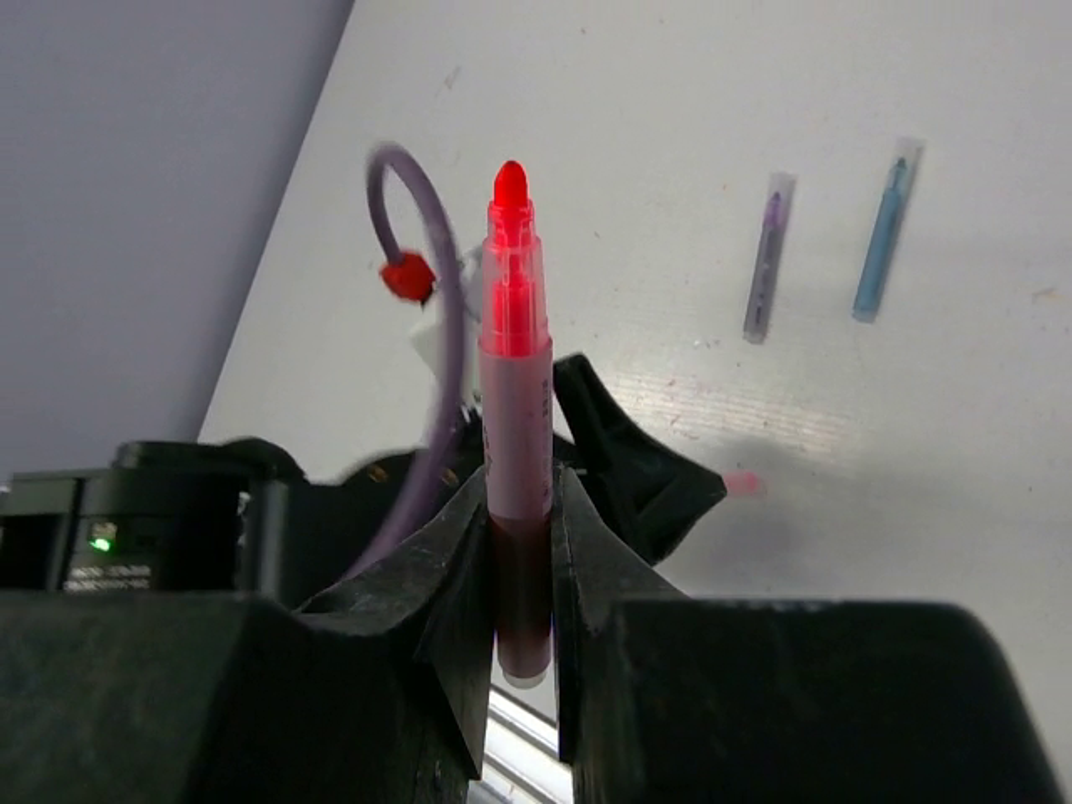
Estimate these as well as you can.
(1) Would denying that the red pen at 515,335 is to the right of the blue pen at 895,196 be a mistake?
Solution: no
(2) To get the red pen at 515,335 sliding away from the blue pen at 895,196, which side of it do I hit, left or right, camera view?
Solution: right
